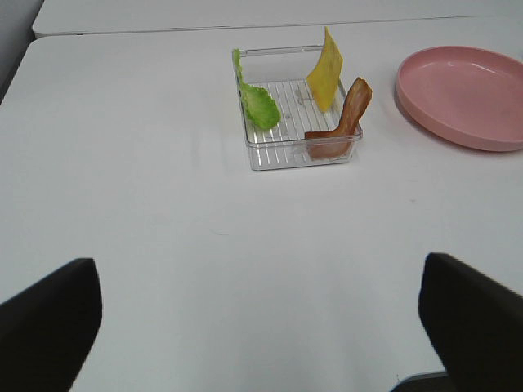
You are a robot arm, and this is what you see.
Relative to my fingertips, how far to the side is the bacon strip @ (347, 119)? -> 4.3 in to the right
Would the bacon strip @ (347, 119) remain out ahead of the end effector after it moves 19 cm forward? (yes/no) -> yes
